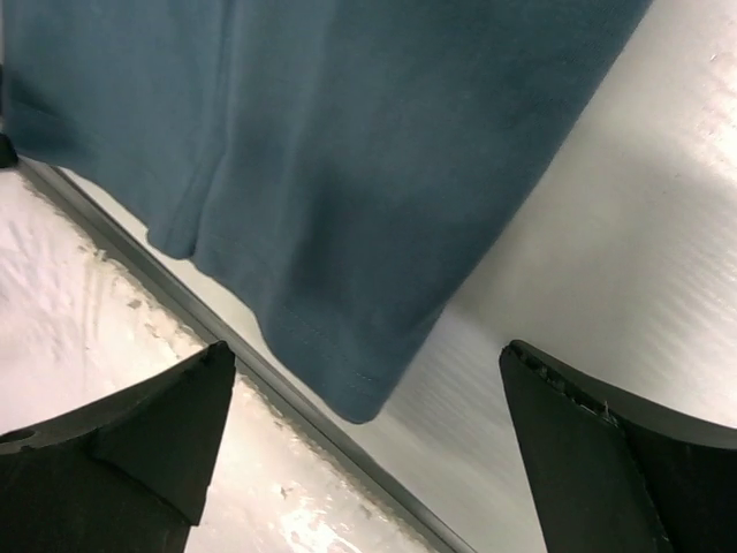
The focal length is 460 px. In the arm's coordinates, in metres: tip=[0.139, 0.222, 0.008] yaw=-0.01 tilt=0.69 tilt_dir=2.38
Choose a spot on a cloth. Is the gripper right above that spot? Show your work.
Cloth: at (336, 152)
Spot straight below the gripper: (400, 322)
Offset right in the picture ≈ -0.027 m
Offset up in the picture ≈ 0.060 m
Picture right, in the arm's axes = (cos(yaw), sin(yaw)) = (cos(-0.01), sin(-0.01)) = (1.000, -0.010)
Picture up, in the arm's axes = (-sin(yaw), cos(yaw)) = (0.010, 1.000)
Move = offset right × picture right + offset up × picture up = -0.027 × (1.000, -0.010) + 0.060 × (0.010, 1.000) = (-0.026, 0.060) m
New position = tip + move = (0.139, 0.222) + (-0.026, 0.060) = (0.113, 0.282) m
Length of the move = √((-0.026)² + 0.060²) = 0.065 m
Lined up (within 0.02 m)? 0.065 ≥ 0.02, so no
